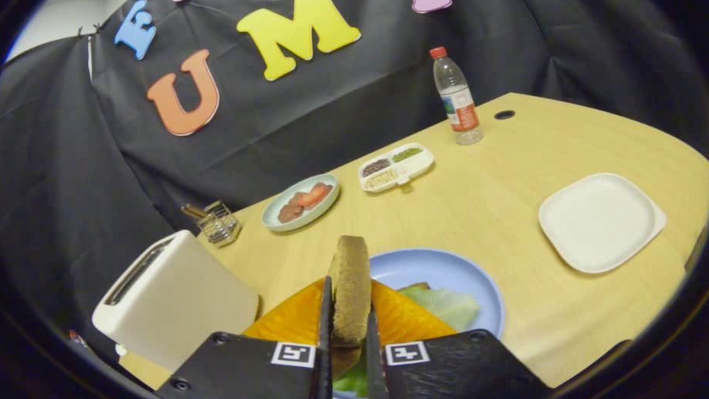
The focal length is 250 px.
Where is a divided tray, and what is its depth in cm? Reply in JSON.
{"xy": [396, 166], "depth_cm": 52.3}
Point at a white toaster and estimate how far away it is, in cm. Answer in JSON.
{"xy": [173, 298], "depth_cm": 15.8}
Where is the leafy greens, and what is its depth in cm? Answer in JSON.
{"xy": [449, 306], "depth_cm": 16.5}
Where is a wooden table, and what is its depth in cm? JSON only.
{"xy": [507, 210], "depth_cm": 27.3}
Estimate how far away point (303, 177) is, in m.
0.854
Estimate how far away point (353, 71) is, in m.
0.754
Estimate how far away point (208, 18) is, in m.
0.644
